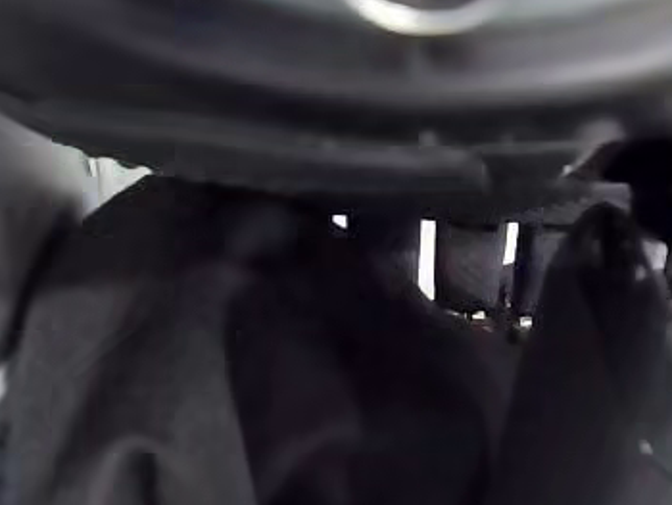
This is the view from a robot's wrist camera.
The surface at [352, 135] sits six centimetres from the camera.
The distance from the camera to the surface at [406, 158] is six centimetres.
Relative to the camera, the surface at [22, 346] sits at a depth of eight centimetres.
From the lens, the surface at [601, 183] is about six centimetres away.
